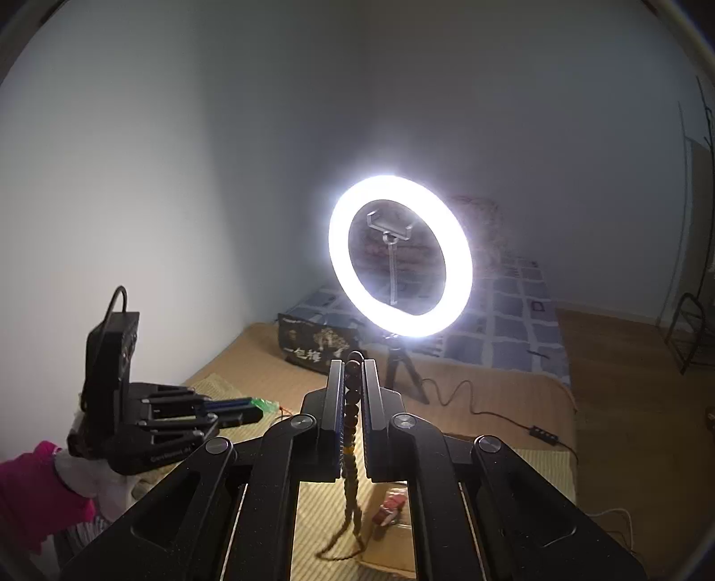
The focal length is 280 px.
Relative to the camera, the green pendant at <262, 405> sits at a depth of 22.6cm.
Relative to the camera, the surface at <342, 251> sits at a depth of 47.7cm.
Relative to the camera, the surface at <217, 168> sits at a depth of 67.9cm.
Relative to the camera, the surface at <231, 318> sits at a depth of 82.5cm.
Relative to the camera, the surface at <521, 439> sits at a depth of 42.6cm.
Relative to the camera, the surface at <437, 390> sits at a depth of 59.5cm.
